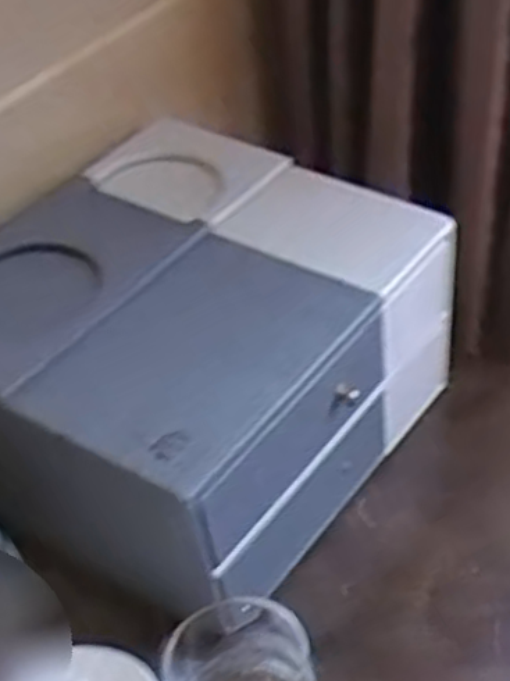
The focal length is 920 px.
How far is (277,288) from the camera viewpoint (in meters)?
0.53

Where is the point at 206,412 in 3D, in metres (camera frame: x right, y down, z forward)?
(-0.023, 0.036, 0.455)

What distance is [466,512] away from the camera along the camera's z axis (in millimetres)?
568

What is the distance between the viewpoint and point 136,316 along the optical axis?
52.1 cm

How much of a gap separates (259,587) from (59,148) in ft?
0.99

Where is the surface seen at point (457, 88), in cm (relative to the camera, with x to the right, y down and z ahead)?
(15.1, -18.0, 72.0)

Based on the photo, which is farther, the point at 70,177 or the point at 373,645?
the point at 70,177

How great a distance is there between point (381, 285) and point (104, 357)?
15.5 centimetres

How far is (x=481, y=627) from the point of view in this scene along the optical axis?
0.50 metres

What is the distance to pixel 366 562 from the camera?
54.1 cm

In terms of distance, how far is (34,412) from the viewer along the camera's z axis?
0.46 meters

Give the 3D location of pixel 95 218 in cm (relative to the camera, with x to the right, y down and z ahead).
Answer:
(-9.2, -6.7, 58.3)

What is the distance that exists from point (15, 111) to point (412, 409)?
29.5 centimetres

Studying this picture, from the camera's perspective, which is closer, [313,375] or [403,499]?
[313,375]

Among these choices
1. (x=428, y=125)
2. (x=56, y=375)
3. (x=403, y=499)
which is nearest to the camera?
(x=56, y=375)

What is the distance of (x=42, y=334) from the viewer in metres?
0.51

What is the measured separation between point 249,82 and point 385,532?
404mm

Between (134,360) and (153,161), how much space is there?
174mm

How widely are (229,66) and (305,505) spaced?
15.28 inches

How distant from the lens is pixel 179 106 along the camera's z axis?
29.05 inches

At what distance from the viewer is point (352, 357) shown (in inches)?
20.10

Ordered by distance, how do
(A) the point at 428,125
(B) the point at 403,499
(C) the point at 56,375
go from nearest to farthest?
1. (C) the point at 56,375
2. (B) the point at 403,499
3. (A) the point at 428,125

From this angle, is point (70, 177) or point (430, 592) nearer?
point (430, 592)
